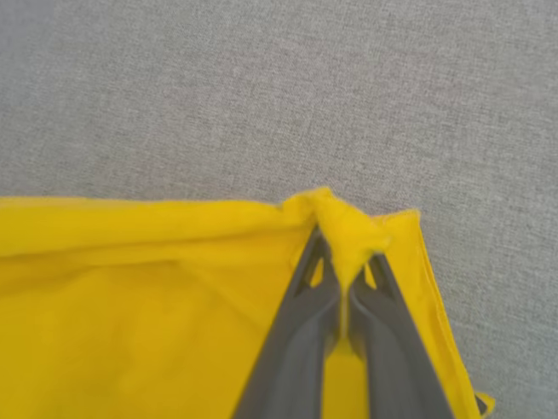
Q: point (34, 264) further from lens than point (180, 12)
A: no
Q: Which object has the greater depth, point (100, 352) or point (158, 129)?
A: point (158, 129)
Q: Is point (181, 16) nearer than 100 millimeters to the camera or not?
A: no
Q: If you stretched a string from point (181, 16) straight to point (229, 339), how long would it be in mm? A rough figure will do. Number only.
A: 163
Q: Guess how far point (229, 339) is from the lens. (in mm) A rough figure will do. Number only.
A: 160
